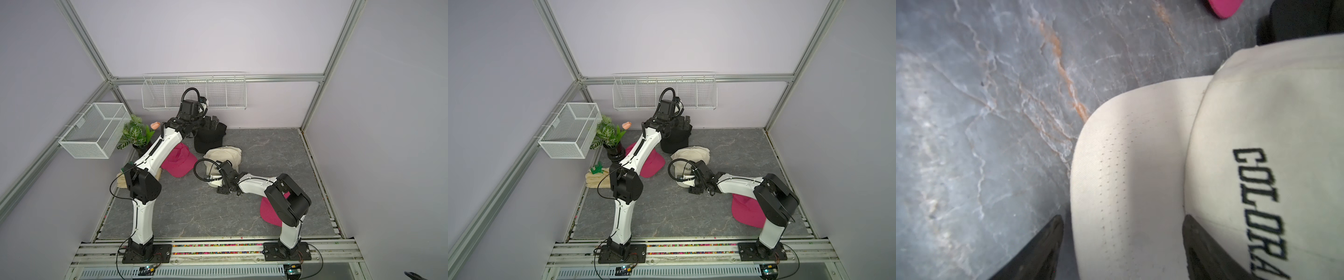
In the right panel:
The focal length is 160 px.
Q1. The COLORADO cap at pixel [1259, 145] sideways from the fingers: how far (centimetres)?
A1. Roughly 7.8 cm to the right for the COLORADO cap at pixel [1259, 145].

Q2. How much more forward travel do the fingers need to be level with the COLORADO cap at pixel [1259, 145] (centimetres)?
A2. I'd say 1.6 cm.

